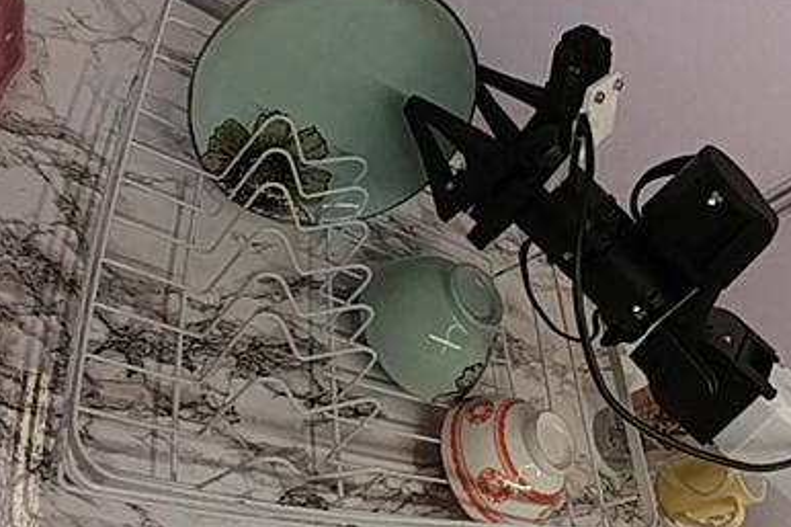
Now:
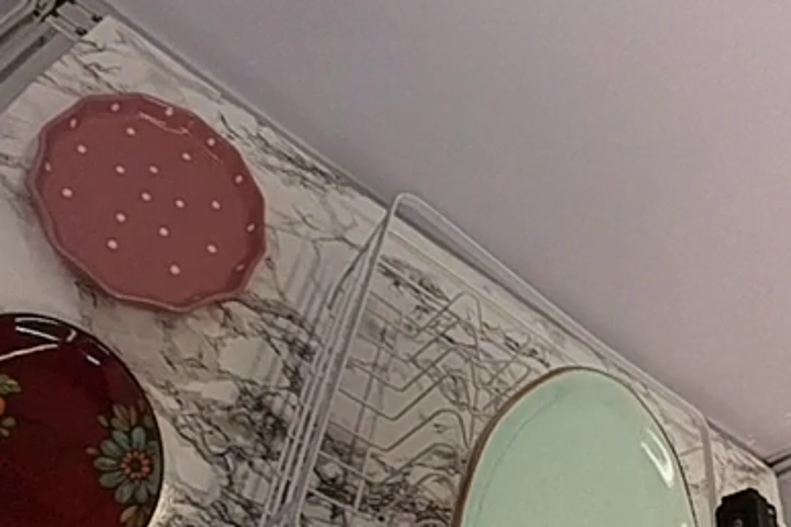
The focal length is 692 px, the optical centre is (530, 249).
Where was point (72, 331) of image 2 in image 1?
out of view
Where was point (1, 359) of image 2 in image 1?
out of view
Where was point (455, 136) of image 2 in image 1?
out of view
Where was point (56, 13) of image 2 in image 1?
out of view
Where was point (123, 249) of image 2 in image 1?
out of view
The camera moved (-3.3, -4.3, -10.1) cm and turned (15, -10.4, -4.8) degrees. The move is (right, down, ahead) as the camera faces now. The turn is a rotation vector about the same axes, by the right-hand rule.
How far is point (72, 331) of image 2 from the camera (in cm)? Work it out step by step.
In image 1: out of view, so can't triangulate
Estimated depth ≈ 36.2 cm
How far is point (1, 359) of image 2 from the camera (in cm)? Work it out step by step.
In image 1: out of view, so can't triangulate
Estimated depth ≈ 32.1 cm
